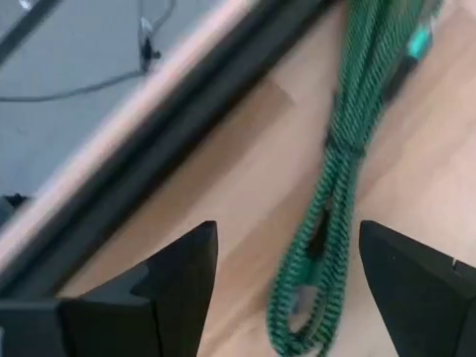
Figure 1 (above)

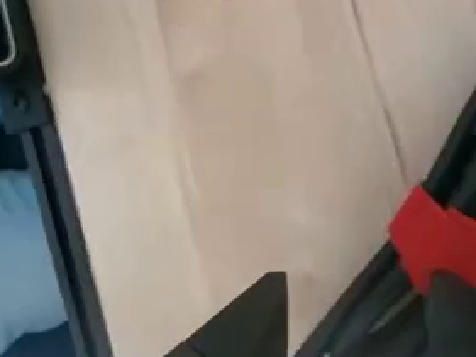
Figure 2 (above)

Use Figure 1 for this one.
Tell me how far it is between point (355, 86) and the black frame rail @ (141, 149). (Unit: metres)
0.083 m
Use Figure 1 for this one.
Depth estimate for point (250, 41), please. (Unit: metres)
0.120 m
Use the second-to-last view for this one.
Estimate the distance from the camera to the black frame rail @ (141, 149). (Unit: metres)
0.125 m
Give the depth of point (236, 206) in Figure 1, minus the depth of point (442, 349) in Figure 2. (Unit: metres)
0.038 m
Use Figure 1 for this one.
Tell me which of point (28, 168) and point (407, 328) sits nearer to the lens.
point (407, 328)
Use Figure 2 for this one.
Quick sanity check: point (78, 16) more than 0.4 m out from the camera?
no
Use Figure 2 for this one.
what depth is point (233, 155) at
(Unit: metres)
0.168 m
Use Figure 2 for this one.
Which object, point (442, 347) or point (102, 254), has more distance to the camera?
point (102, 254)
